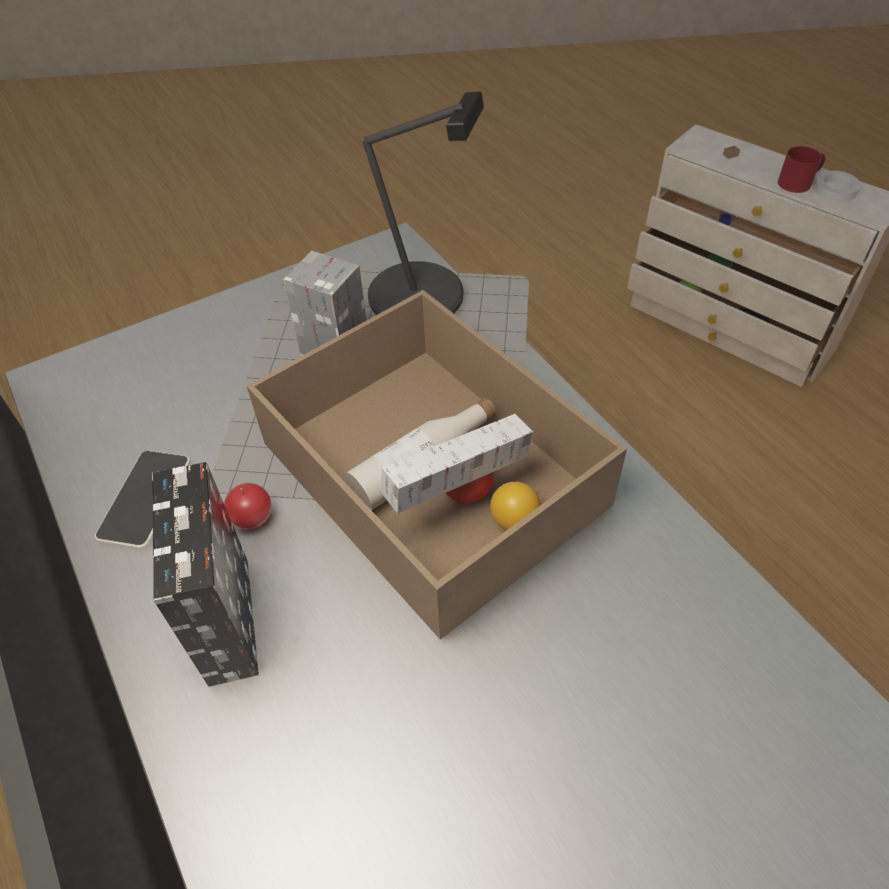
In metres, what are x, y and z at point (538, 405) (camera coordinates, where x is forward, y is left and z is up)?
(1.058, -0.126, 0.052)

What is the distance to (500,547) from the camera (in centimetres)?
88.7

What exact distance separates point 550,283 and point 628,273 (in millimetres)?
284

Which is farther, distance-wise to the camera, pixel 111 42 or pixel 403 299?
pixel 111 42

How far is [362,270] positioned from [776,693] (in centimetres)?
93.0

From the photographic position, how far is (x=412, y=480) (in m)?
0.912

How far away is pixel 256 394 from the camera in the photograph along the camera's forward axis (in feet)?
3.392

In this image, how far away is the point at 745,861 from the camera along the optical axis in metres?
0.778

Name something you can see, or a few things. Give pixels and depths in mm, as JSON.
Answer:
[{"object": "bottle", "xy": [412, 444], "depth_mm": 1046}]

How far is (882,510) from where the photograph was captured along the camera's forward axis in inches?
84.12

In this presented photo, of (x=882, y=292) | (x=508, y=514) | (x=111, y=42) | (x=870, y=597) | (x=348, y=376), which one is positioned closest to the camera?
(x=508, y=514)

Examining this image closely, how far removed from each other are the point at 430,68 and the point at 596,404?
230.3cm

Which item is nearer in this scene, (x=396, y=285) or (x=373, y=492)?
(x=373, y=492)

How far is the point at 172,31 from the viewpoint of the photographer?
3.784m

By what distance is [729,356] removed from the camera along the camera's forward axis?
252.8 centimetres

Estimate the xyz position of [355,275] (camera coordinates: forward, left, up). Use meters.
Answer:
(1.090, 0.124, 0.235)

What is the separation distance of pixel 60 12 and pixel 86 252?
1547mm

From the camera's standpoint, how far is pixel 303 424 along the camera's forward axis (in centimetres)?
115.4
